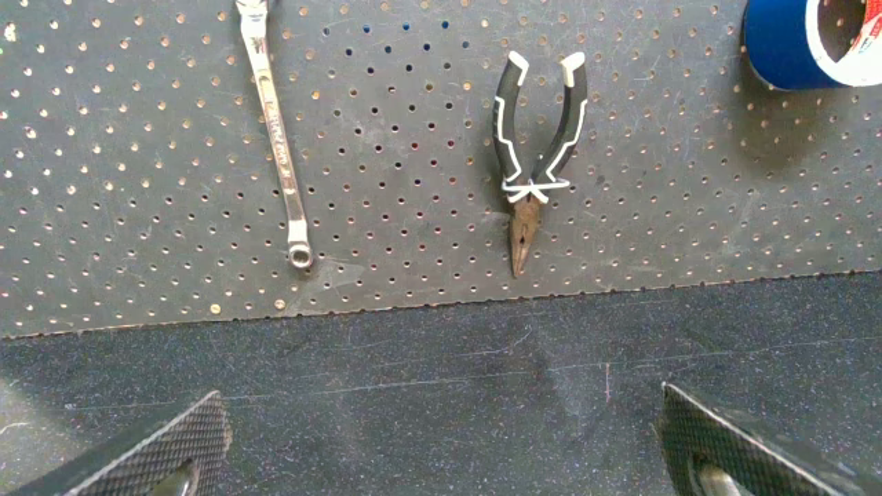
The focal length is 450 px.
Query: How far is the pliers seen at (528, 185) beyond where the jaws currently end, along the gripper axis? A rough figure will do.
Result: 0.24 m.
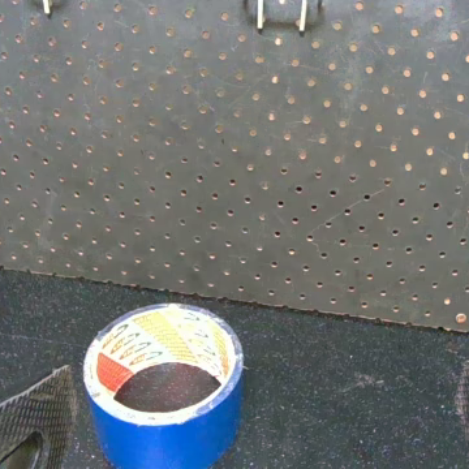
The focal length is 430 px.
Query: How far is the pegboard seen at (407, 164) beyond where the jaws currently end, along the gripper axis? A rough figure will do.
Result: 0.22 m.
